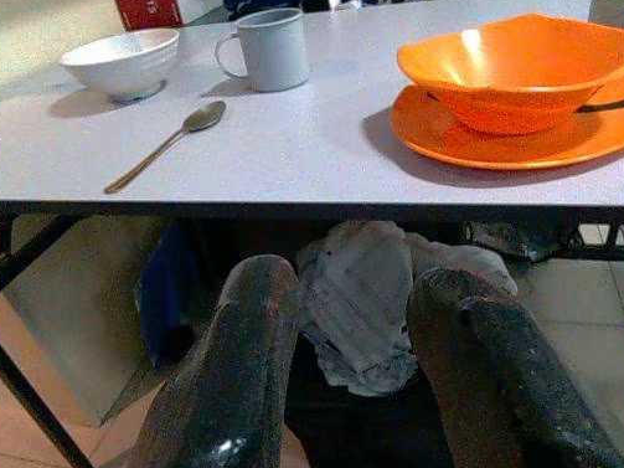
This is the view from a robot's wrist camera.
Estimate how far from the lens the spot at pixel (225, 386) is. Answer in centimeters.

6.0cm

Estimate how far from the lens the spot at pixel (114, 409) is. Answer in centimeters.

107.6cm

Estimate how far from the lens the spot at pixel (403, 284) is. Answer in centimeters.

82.5cm

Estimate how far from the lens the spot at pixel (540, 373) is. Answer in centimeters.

6.3cm

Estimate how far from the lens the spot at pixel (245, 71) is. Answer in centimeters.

67.3cm

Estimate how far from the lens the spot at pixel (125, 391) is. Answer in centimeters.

110.8cm

